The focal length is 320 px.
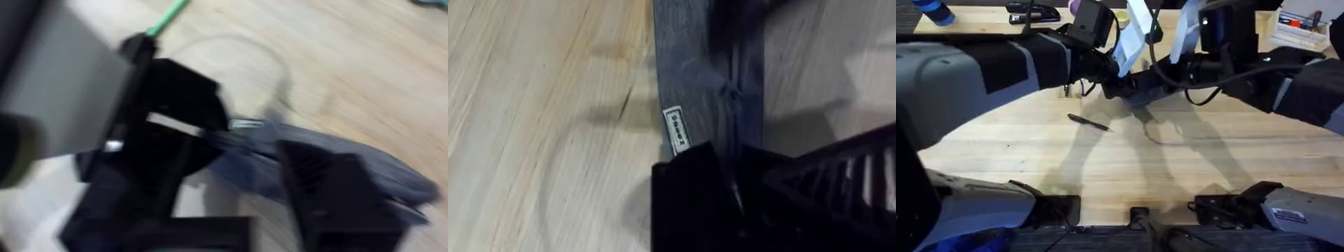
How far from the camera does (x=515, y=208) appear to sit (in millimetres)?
271

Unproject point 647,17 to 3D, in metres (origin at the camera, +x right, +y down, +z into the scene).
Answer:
(-0.022, -0.097, 0.281)

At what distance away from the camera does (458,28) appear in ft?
0.95

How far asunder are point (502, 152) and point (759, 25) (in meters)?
0.25

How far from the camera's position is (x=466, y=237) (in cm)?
27.0

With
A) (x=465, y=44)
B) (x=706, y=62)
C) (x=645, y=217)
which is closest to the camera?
(x=706, y=62)

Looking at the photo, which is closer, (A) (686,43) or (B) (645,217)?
(A) (686,43)

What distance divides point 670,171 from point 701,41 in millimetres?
116

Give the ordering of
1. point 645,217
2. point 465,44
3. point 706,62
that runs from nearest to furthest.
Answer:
point 706,62 → point 645,217 → point 465,44

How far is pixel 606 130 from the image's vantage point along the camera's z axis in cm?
27.5

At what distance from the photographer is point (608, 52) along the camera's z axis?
28.1 centimetres

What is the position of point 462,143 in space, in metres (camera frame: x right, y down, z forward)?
(-0.193, 0.017, 0.278)

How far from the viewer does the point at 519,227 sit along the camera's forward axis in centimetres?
27.0

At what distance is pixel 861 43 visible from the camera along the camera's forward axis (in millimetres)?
275

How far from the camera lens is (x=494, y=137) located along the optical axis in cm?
27.8

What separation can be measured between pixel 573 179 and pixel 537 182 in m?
0.03

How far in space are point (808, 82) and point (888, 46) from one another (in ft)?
0.23

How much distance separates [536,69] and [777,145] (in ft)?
0.73

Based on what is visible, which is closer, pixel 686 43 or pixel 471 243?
pixel 686 43

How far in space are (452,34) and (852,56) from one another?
1.185 feet

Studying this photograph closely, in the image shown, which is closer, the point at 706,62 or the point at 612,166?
the point at 706,62

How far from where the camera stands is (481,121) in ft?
0.92

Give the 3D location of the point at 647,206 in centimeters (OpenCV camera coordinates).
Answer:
(-2.1, 6.9, 26.8)
